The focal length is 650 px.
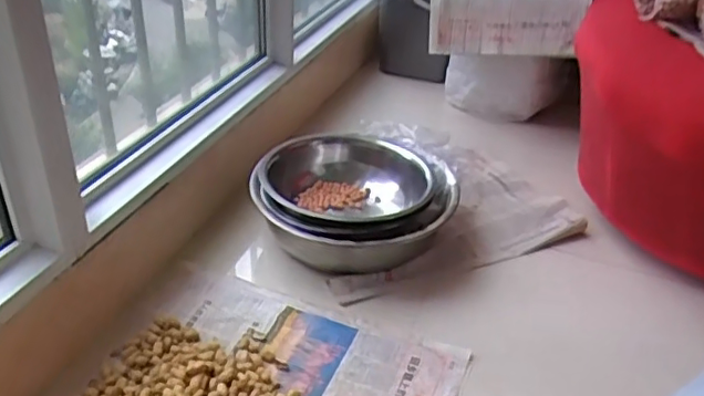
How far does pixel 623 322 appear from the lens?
1.14 meters

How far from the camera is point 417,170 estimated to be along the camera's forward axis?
1282 millimetres

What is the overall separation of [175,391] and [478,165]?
0.88 metres

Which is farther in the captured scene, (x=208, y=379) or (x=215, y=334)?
(x=215, y=334)

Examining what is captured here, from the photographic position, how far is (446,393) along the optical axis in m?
0.96

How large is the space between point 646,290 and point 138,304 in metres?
0.90

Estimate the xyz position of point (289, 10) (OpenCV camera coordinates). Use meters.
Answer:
(-0.133, -0.399, 1.384)

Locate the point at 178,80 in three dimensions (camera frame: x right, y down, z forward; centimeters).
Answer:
(-34.7, -23.6, 130.3)

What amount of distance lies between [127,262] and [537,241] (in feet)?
2.51

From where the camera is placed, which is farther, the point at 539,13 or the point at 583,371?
the point at 539,13

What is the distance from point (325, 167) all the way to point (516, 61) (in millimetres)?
642

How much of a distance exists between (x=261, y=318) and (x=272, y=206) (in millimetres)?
193

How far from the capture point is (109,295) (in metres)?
0.99

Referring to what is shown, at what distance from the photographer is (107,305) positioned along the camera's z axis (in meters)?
1.00

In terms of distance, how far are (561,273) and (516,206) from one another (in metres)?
0.20

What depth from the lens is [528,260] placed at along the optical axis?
1.24m

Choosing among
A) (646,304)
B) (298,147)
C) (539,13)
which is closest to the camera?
(646,304)

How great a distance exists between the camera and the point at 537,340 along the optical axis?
1075 mm

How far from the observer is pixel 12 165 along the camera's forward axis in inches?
32.94

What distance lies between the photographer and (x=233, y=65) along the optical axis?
4.734 feet

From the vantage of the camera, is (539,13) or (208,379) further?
(539,13)

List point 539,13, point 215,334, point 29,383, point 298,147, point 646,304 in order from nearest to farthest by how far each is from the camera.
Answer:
point 29,383 → point 215,334 → point 646,304 → point 298,147 → point 539,13

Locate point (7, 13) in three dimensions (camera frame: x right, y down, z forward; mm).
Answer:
(-397, -212, 750)
